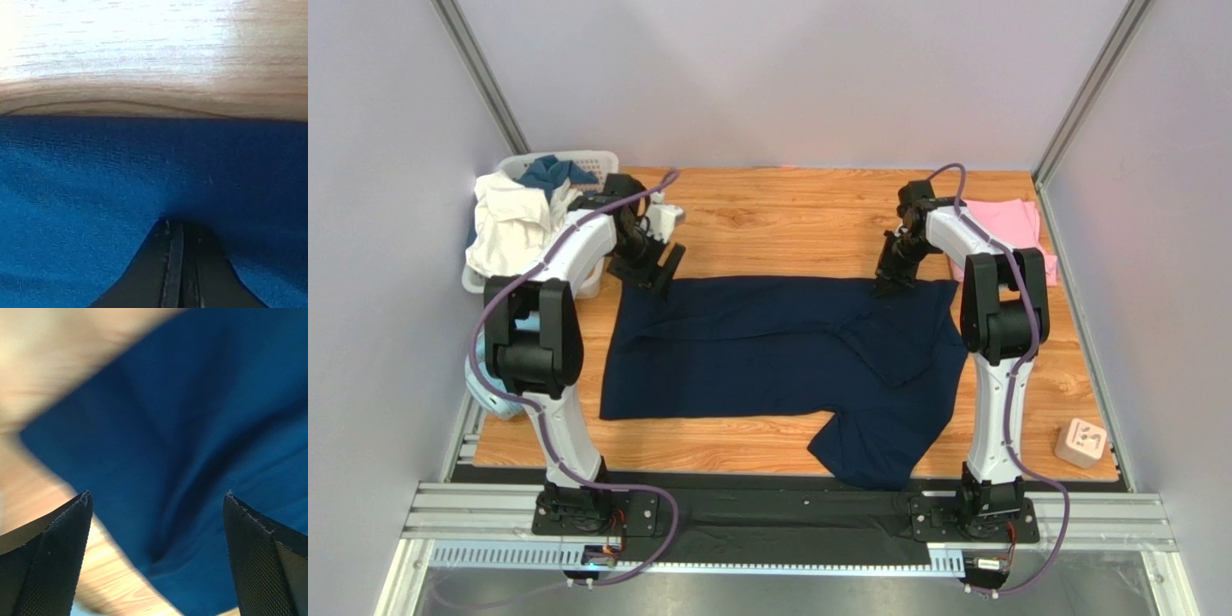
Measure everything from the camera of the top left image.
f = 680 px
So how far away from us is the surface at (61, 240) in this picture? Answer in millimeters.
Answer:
151 millimeters.
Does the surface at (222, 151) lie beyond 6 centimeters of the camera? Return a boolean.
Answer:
True
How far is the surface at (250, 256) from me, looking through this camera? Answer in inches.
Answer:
5.1 inches.
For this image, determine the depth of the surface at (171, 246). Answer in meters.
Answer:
0.124 meters.
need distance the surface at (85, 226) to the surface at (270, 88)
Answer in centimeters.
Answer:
5.3 centimeters.
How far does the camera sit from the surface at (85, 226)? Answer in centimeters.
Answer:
14.5 centimeters.
